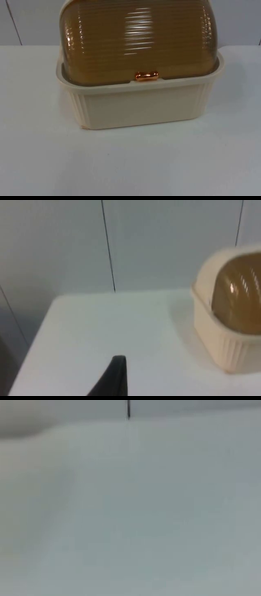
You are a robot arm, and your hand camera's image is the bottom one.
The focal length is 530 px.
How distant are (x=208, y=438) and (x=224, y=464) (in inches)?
2.70

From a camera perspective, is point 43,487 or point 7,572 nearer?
point 7,572

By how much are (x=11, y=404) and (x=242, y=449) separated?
34.7 cm

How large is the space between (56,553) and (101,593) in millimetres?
83

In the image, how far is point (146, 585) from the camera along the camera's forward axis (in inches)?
22.20

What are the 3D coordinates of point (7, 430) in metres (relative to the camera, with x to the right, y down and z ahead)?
(-0.193, -0.105, 0.838)

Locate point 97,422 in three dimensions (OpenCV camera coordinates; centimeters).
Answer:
(-5.1, -11.7, 83.3)

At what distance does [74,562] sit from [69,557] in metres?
0.011

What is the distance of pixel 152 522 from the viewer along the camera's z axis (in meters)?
0.645

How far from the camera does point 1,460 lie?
759mm

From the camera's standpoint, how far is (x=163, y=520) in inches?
25.48

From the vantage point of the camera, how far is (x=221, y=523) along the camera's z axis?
64.0 cm

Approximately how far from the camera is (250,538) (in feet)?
2.028

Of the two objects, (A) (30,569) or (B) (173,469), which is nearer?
(A) (30,569)

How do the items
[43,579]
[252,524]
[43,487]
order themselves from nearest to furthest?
1. [43,579]
2. [252,524]
3. [43,487]

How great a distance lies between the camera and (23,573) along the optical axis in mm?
583

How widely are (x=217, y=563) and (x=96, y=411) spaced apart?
0.354 meters

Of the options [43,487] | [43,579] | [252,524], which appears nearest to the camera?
[43,579]

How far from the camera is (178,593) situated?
21.86 inches

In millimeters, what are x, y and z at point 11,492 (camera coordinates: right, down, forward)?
(-157, -7, 699)

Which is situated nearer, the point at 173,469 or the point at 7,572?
the point at 7,572

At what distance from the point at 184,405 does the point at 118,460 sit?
16.5cm

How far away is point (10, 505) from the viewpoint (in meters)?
0.678
